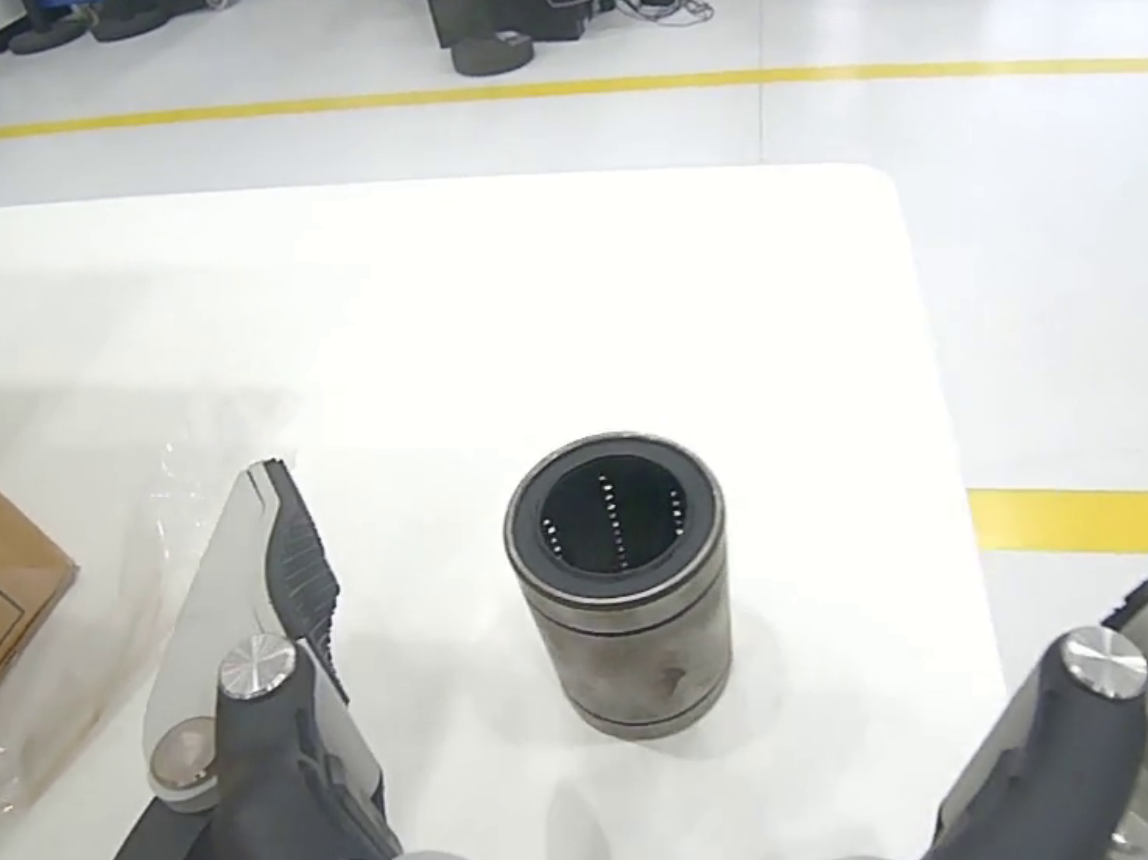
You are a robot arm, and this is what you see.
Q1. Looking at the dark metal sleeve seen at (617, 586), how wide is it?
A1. ~4.6cm

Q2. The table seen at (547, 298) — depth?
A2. ~35.9cm

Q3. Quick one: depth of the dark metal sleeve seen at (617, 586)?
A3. ~16.5cm

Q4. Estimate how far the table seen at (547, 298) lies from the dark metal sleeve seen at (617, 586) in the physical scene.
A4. ~21.3cm

